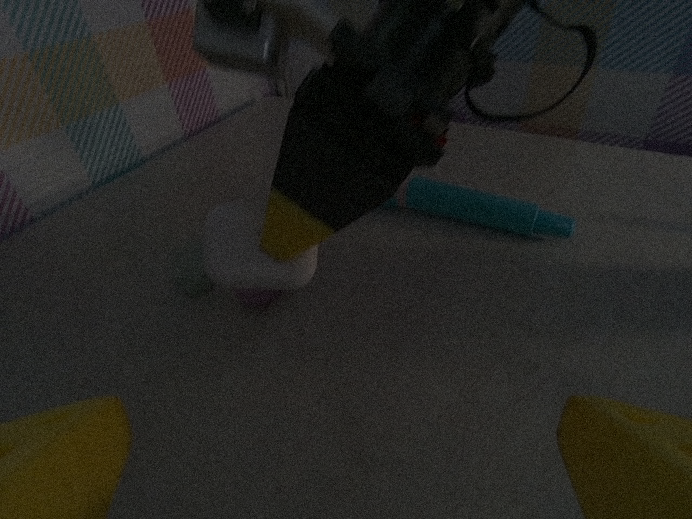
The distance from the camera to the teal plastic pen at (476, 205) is 431 mm.
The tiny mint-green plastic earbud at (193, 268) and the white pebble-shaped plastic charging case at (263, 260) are 188 mm apart.
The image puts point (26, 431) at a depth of 74 mm.
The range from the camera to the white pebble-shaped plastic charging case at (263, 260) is 222 mm.
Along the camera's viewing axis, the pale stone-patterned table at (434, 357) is 323 mm out.
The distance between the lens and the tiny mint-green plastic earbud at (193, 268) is 384 mm.
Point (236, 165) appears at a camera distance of 592 mm.
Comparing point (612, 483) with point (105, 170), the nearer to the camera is point (612, 483).
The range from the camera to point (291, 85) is 860 mm.
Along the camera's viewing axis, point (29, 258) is 456 mm out.
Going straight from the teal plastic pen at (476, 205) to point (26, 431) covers 415 mm.
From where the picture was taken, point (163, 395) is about 312 mm away.
